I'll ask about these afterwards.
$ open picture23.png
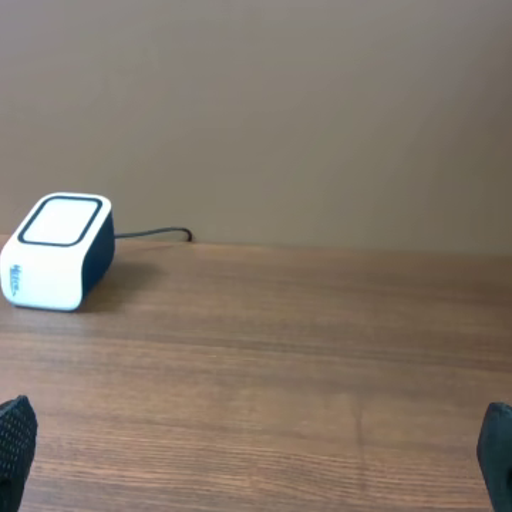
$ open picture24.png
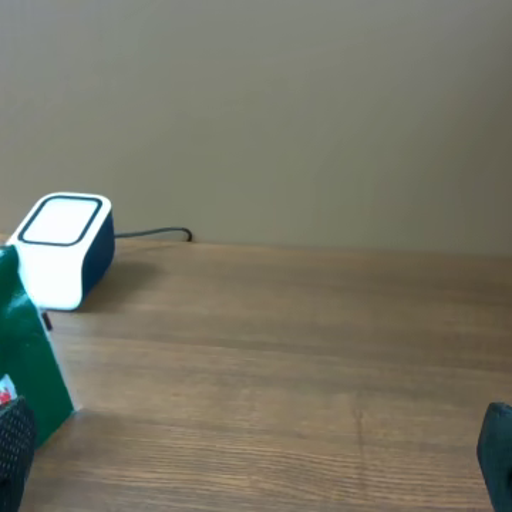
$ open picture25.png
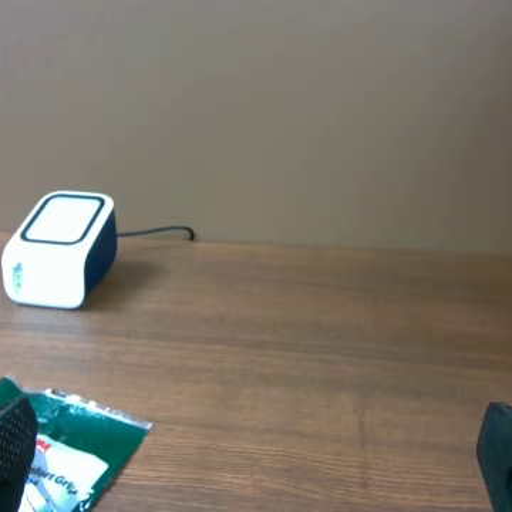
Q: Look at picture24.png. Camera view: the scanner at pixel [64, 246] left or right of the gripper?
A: left
